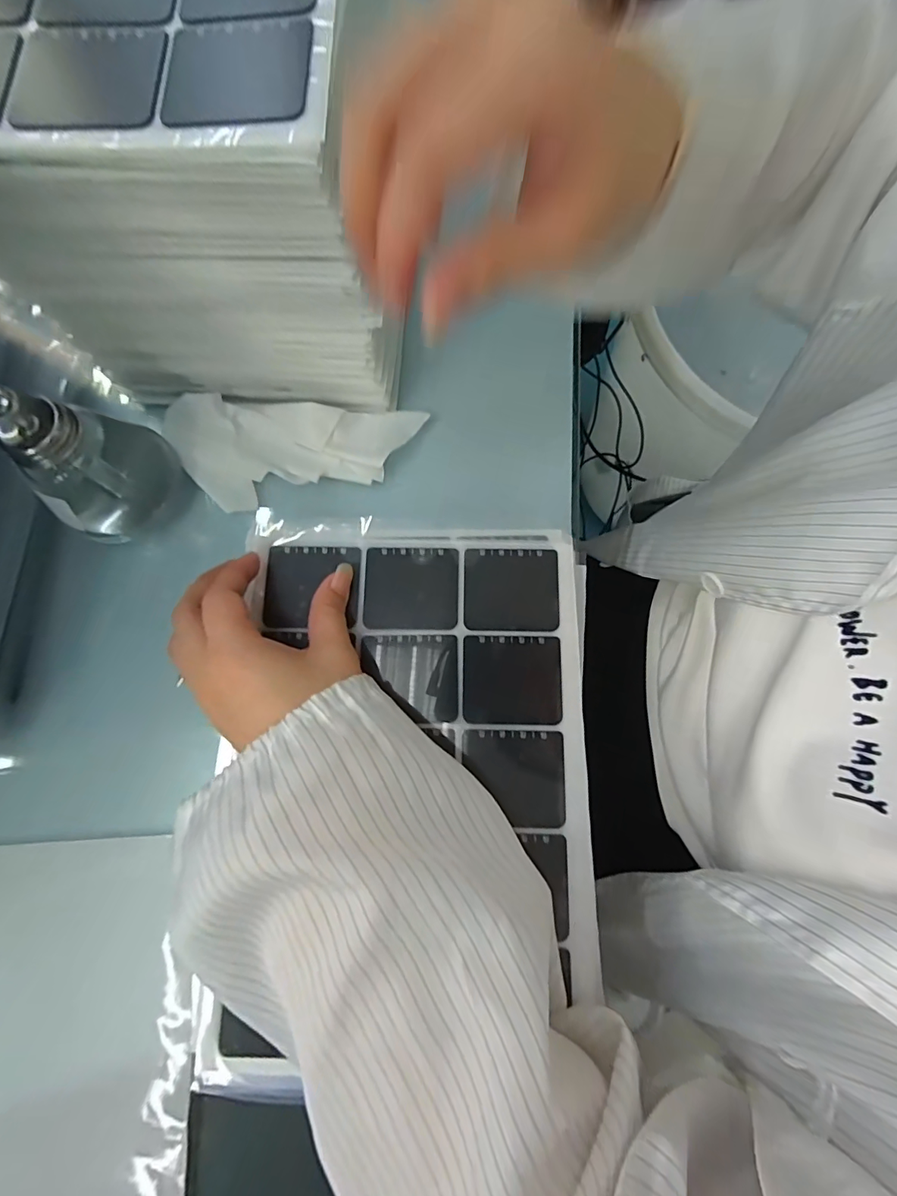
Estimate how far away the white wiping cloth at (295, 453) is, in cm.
32.2
